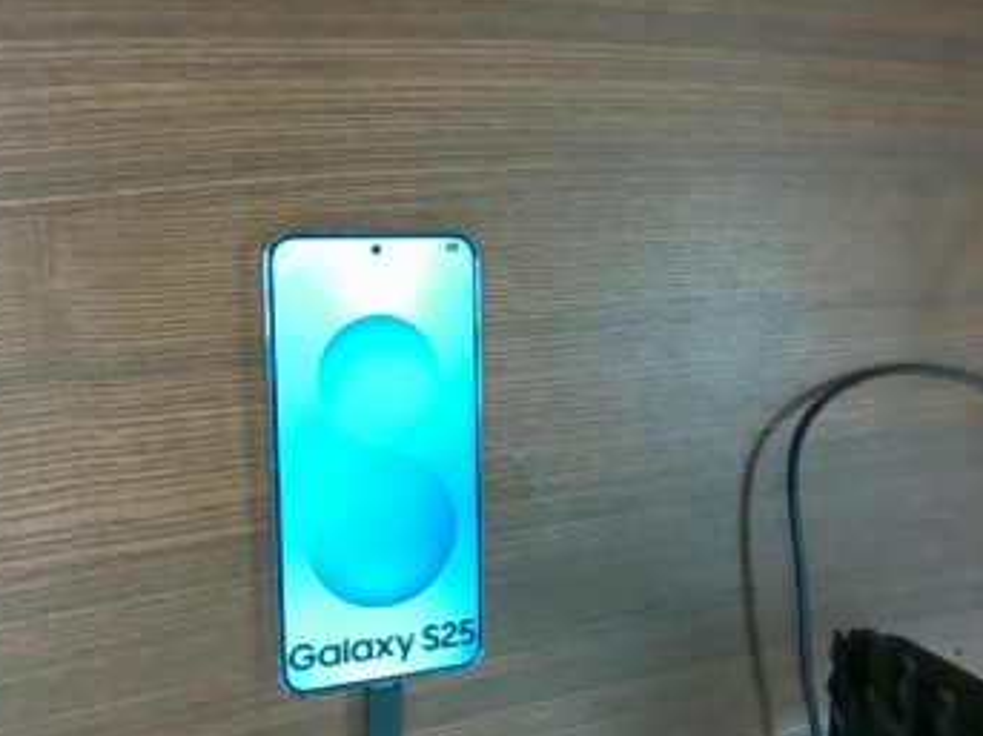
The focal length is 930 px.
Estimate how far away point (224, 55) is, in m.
0.284
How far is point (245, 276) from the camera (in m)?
0.290
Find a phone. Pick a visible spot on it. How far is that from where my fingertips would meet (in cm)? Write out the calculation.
Where the fingertips would meet: pixel (407, 678), depth: about 9.5 cm
Phone: pixel (368, 293), depth: about 29.5 cm
Ahead = object depth - fingertip depth = 29.5 - 9.5 = 20.0 cm
Right of the fingertips: about -1.5 cm
Down from the fingertips: about -5.1 cm
Straight-line distance = sqrt(ahead^2 + right^2 + down^2) = sqrt(20.0^2 + (-1.5)^2 + (-5.1)^2) = 20.7 cm
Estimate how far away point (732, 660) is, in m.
0.365
